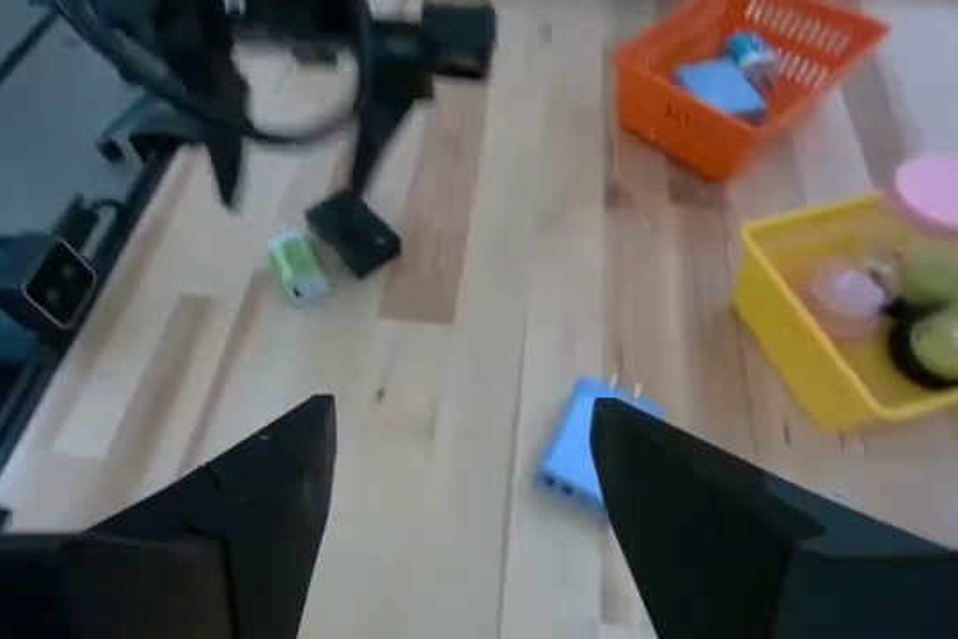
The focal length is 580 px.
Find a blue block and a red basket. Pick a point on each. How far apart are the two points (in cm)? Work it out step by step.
Blue block: pixel (715, 82), depth ≈ 40.0 cm
Red basket: pixel (822, 36), depth ≈ 40.4 cm
Gap across the image ≈ 8.6 cm
Depth gap = 40.4 - 40.0 = 0.4 cm
Total distance = √(gap across the image² + depth gap²) = √(8.6² + 0.4²) = 8.6 cm
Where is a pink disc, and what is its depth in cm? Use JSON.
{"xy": [935, 178], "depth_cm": 24.9}
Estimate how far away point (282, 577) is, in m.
0.077
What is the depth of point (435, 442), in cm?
30.6
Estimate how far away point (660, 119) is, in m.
0.390
